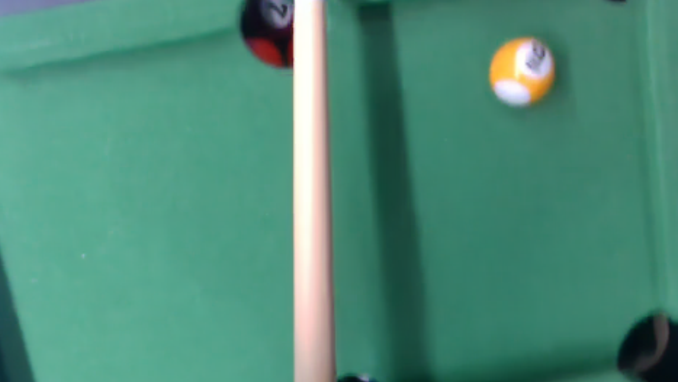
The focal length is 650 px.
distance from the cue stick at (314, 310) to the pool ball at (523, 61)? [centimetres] 15.0
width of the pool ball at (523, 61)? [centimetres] 2.5
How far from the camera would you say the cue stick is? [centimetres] 17.3
